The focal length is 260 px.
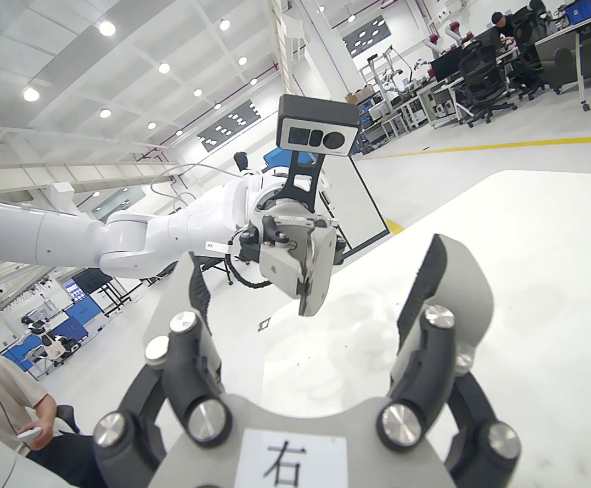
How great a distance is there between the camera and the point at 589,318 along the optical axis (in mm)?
205

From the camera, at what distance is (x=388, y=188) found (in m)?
3.453

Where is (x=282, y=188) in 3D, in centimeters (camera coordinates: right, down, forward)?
(-1.0, -5.9, 28.3)

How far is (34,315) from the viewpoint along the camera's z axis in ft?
14.082

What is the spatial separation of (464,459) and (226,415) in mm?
57

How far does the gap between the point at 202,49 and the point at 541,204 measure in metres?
5.365

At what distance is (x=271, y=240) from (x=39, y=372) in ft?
21.015

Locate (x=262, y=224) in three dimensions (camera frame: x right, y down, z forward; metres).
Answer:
(-0.023, -0.014, 0.206)

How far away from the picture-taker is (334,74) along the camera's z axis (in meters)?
4.492

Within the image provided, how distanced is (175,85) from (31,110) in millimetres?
2294

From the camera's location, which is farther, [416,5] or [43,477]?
[416,5]

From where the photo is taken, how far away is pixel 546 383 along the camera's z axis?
18.8 centimetres

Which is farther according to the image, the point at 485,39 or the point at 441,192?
the point at 485,39

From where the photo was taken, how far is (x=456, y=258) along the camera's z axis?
0.082 m

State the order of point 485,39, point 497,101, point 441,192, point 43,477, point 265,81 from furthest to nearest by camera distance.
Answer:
point 265,81
point 497,101
point 485,39
point 441,192
point 43,477

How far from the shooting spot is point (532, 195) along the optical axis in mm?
396

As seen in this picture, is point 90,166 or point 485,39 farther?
point 90,166

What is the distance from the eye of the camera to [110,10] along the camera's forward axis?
2789 millimetres

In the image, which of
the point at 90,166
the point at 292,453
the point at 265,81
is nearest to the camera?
the point at 292,453

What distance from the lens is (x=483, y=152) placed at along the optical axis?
2.668 m

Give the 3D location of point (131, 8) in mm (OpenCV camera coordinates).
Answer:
(-1927, -2775, 2902)

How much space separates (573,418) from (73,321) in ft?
21.387

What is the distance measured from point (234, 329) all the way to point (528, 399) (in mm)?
2652
